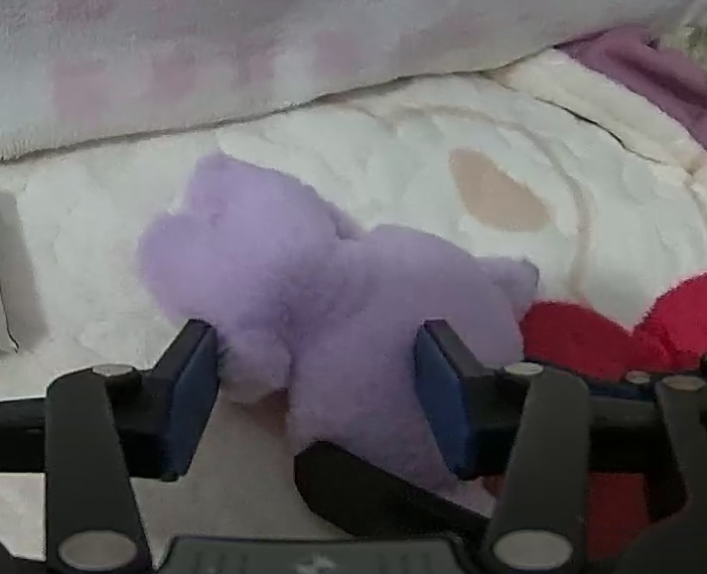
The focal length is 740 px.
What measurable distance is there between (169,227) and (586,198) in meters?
0.158

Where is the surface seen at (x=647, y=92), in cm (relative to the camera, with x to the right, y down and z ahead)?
(12.2, -7.6, 28.2)

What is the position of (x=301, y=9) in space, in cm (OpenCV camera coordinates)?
(-1.4, -7.6, 19.5)

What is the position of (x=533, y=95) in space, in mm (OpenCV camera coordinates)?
(72, -74, 280)

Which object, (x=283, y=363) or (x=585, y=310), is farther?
(x=585, y=310)

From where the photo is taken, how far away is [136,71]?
0.598 feet

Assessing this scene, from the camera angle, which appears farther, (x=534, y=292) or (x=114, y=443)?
(x=534, y=292)

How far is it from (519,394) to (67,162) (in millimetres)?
135

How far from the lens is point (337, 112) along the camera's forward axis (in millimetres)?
229

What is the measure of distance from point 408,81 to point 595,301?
0.323ft

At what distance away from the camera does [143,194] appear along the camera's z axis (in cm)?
19.0

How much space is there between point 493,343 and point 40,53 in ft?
0.421

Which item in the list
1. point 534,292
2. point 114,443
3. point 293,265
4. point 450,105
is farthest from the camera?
point 450,105

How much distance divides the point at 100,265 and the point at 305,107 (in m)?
0.086

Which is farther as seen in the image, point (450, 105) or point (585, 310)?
point (450, 105)

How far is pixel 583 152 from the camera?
0.888ft

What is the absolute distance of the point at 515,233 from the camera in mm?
236

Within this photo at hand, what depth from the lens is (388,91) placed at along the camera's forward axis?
24.4 cm

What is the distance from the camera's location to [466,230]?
22.9cm

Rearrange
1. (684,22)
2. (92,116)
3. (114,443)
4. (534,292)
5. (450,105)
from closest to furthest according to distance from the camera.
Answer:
(114,443) < (92,116) < (534,292) < (450,105) < (684,22)

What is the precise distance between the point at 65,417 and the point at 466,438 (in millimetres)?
57

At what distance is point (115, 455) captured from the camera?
8.1 cm

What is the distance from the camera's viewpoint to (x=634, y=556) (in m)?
0.063
